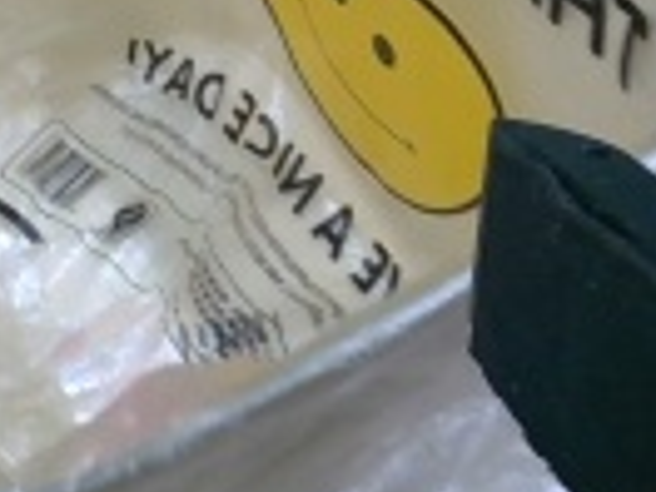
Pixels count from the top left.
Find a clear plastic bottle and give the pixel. No clear plastic bottle visible
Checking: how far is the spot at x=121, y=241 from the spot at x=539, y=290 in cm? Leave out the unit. 20.5
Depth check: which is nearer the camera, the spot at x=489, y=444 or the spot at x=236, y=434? spot at x=236, y=434
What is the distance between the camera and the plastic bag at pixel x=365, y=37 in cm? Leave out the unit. 25.5
